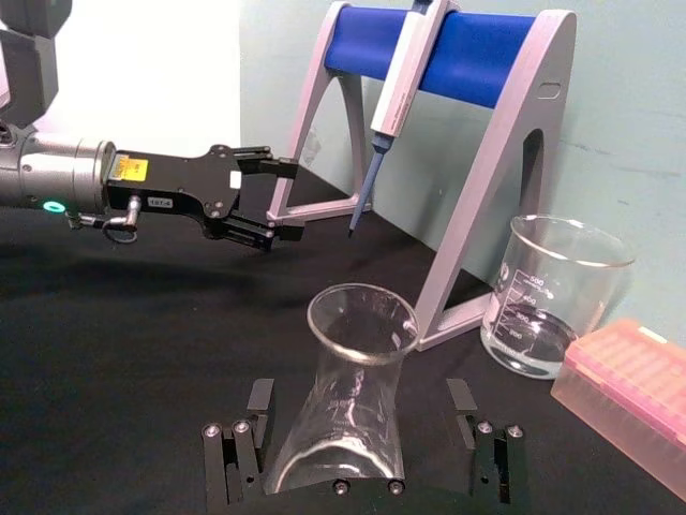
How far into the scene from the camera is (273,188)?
0.695m

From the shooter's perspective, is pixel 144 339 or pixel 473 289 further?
pixel 473 289

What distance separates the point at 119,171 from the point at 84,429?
7.16 inches

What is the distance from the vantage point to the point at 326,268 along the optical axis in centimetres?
48.6

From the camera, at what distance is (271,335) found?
0.373 meters

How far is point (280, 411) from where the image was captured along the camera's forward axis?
301mm

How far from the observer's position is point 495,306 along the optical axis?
1.201ft

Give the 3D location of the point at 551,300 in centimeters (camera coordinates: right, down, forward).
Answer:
(16.3, 3.3, 32.4)

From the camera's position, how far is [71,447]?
0.848 ft

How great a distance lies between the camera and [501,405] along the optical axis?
1.081ft

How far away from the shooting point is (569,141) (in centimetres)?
38.8

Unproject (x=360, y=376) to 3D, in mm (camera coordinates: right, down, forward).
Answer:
(8, 44, 156)

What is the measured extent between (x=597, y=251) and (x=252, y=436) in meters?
0.331

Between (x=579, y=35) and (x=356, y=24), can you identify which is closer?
(x=579, y=35)

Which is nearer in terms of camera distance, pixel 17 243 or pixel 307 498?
pixel 307 498

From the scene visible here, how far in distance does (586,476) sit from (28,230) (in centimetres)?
60.0

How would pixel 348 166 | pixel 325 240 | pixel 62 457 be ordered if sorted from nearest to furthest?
pixel 62 457, pixel 325 240, pixel 348 166

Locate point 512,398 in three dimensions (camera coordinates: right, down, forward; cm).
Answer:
(13.8, 11.3, 33.7)

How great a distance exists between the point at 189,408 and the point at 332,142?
536 millimetres

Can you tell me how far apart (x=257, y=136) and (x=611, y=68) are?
766 millimetres

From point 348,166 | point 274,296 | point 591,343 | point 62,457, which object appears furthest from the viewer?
point 348,166

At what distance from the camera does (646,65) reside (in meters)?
0.328
